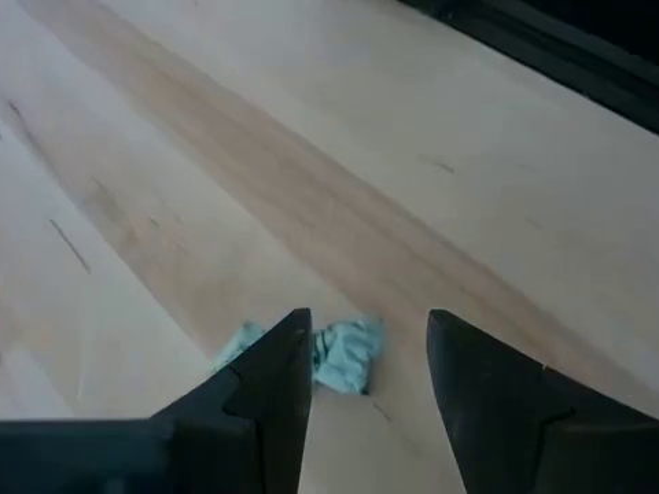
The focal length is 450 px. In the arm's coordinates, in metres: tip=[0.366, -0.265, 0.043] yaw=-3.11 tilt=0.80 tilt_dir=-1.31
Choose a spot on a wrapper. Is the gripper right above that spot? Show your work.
Wrapper: at (330, 356)
Spot straight below the gripper: (382, 344)
Error right in the picture ≈ -0.014 m
Error up in the picture ≈ -0.004 m
Picture right, in the arm's axes = (cos(yaw), sin(yaw)) = (cos(-3.11), sin(-3.11)) = (-1.000, -0.032)
Picture up, in the arm's axes = (-sin(yaw), cos(yaw)) = (0.032, -1.000)
Move = error right · picture right + error up · picture up = -0.014 · (-1.000, -0.032) + (-0.004) · (0.032, -1.000) = (0.014, 0.004) m
New position = tip + move = (0.366, -0.265) + (0.014, 0.004) = (0.380, -0.261) m
Distance to move = √(0.014² + 0.004²) = 0.015 m
Lined up (within 0.02 m)? 0.015 < 0.02, so yes
